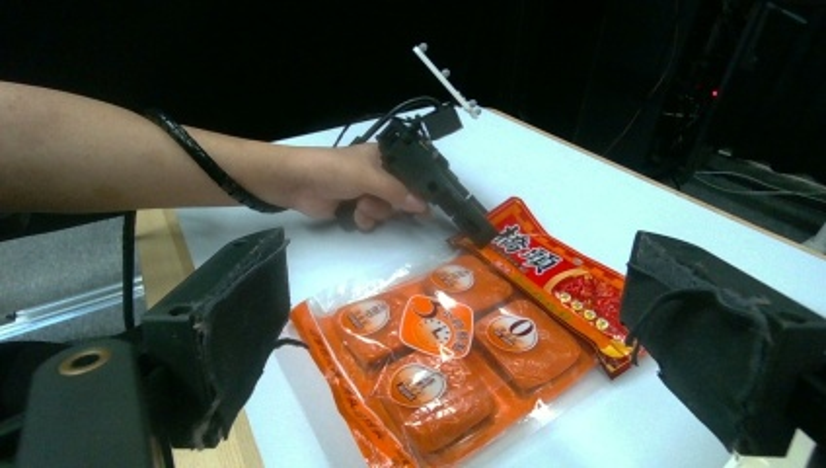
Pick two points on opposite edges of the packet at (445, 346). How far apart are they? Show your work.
Real size ~ 16.0 cm
Endpoints: (338, 405), (531, 300)
Apparent size = sqrt((531 - 338)**2 + (405 - 300)**2) = 220 px
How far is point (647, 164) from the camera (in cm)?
164.9
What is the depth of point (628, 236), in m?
0.42
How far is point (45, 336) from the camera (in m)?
1.15
